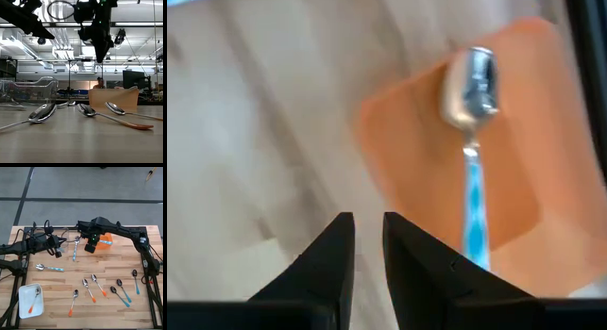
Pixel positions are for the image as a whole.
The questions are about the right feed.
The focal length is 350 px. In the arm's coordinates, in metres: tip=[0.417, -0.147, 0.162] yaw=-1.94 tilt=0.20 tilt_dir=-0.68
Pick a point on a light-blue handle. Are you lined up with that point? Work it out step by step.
Light-blue handle: at (471, 164)
Going straight down, the gripper lands at: (343, 159)
Offset right in the image ~ 0.090 m
Offset up in the image ~ 0.000 m
Image right, in the arm's axes = (cos(yaw), sin(yaw)) = (cos(-1.94), sin(-1.94)) = (-0.361, -0.933)
Image up, in the arm's axes = (-sin(yaw), cos(yaw)) = (0.933, -0.361)
Move = offset right * image right + offset up * image up = 0.090 * (-0.361, -0.933) + 0.000 * (0.933, -0.361) = (-0.032, -0.084) m
Target = tip + move = (0.417, -0.147) + (-0.032, -0.084) = (0.385, -0.231) m
Length of the move = sqrt((-0.032)**2 + (-0.084)**2) = 0.090 m
Lined up (within 0.02 m)? 0.090 >= 0.02, so no
